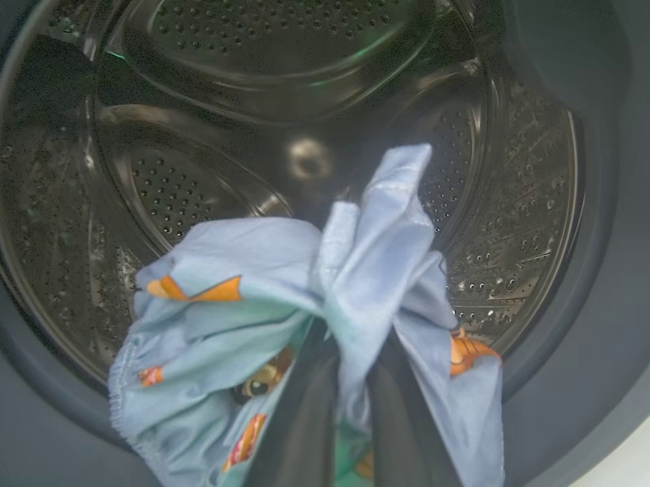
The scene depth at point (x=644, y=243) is 121 mm.
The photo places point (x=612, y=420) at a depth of 138 mm.
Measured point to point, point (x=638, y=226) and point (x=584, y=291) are 48 mm apart.
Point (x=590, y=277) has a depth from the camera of 154 mm.
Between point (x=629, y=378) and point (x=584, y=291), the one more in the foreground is point (x=629, y=378).
